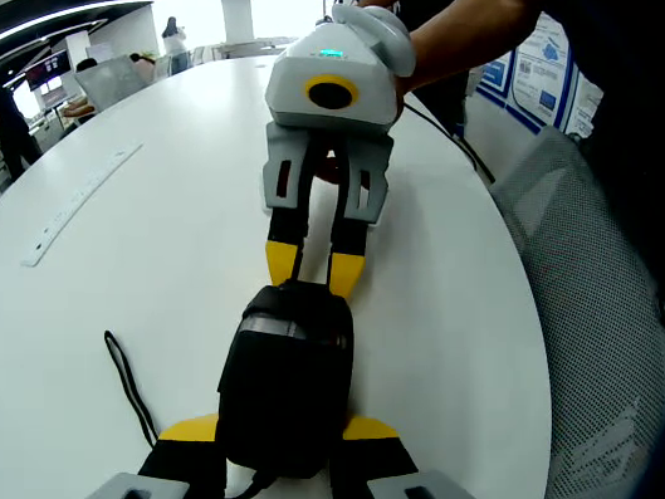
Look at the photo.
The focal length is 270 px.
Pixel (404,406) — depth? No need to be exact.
Estimated at 145 millimeters.
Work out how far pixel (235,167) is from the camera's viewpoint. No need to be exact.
307 millimeters, roughly.
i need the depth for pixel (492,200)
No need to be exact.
It's 328 millimeters away.
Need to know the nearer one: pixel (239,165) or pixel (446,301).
Pixel (446,301), by the look of it.
